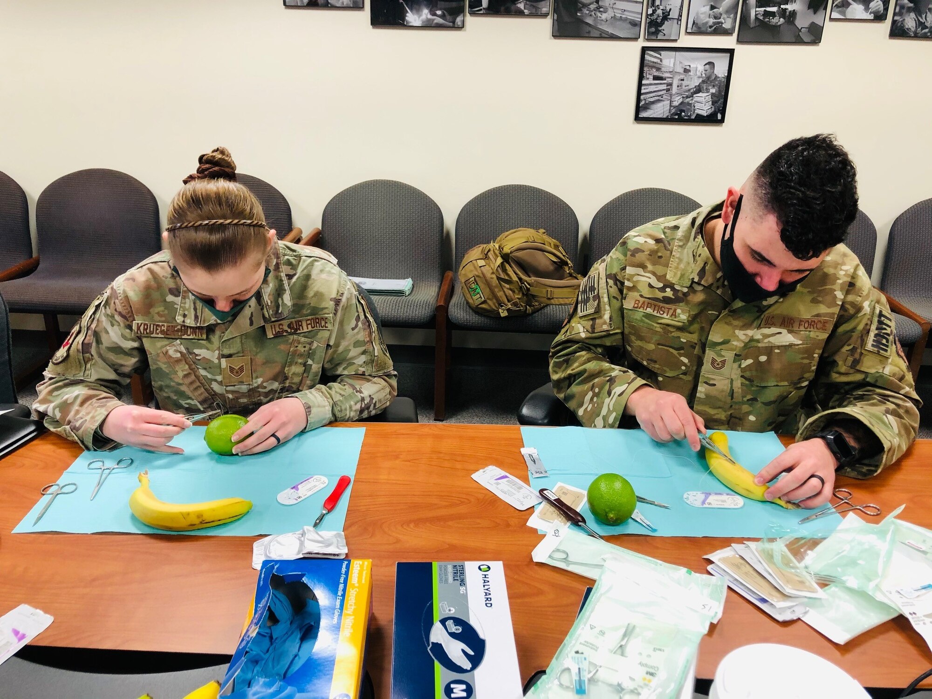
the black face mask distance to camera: 1.31 m
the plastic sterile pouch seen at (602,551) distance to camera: 0.99 m
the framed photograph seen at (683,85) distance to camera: 2.72 m
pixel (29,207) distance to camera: 2.97 m
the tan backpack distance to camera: 2.51 m
